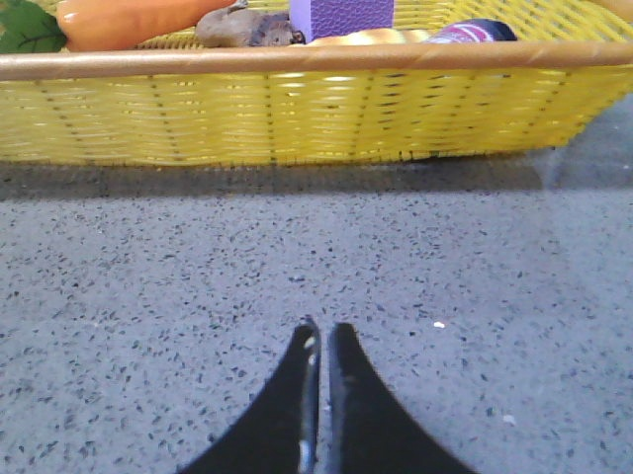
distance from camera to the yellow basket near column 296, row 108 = 21 cm
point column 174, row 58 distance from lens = 19 cm
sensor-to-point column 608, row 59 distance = 19 cm
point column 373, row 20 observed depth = 33 cm
